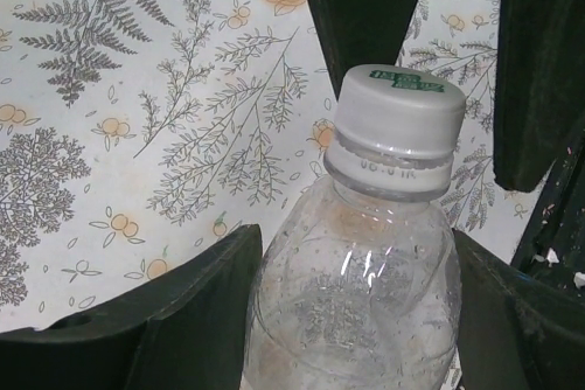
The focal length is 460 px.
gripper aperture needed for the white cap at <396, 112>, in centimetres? 2.7 cm
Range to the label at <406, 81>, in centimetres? 10.4 cm
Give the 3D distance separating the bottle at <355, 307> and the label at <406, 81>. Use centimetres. 5.4 cm
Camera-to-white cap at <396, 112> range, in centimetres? 9.5 cm
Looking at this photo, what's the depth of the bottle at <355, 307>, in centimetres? 10.7 cm
